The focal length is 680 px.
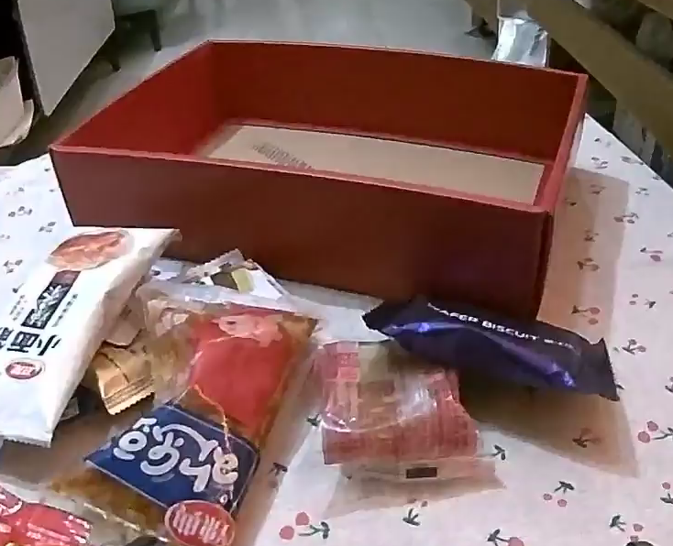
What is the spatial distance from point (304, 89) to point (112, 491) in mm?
348

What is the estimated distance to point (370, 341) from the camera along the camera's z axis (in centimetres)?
32.4

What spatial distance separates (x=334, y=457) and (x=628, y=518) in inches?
4.64

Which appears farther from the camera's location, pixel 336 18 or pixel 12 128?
pixel 336 18

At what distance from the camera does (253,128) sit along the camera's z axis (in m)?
0.527

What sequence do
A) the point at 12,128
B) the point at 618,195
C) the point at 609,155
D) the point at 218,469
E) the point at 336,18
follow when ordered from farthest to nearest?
the point at 336,18, the point at 12,128, the point at 609,155, the point at 618,195, the point at 218,469

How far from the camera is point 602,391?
253 mm

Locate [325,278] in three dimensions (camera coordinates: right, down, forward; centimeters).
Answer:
(-0.6, 0.3, 36.0)

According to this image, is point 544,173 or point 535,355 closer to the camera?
point 535,355

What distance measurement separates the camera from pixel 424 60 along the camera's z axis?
0.460 metres

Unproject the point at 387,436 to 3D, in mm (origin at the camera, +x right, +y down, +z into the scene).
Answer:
(18, 60, 245)

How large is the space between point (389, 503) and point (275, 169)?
16.6cm

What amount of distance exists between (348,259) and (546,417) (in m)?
0.126

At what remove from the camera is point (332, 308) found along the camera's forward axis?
348 mm

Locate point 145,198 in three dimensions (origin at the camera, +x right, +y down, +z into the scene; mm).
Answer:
(-107, -44, 375)

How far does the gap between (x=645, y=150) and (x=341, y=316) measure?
0.564 metres

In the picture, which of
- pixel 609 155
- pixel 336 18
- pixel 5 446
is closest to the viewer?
pixel 5 446

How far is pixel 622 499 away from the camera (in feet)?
0.795

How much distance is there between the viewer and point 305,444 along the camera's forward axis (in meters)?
0.279

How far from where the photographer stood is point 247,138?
1.683 ft

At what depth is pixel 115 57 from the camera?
1.656m

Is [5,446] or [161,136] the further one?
[161,136]

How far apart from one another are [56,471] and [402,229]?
0.191 m
